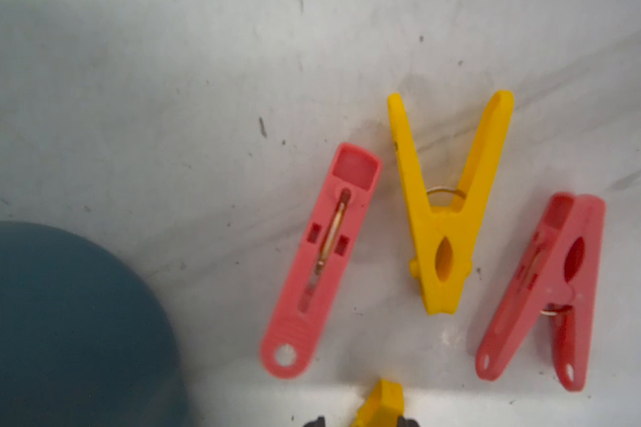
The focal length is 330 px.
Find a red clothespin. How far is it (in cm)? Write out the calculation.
Location: (329, 238)
Edges: (296, 253), (343, 271)
Span in the image = sqrt((343 - 296)^2 + (271 - 253)^2) = 50 px
Real span ≈ 1.3 cm
Distance from the camera = focal length * real span / span in the image = 330 * 1.3 / 50 = 8.6 cm
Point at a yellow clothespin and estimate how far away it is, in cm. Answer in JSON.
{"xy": [445, 228], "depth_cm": 8.6}
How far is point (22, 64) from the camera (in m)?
0.089
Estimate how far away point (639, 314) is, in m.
0.103
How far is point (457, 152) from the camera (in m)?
0.092
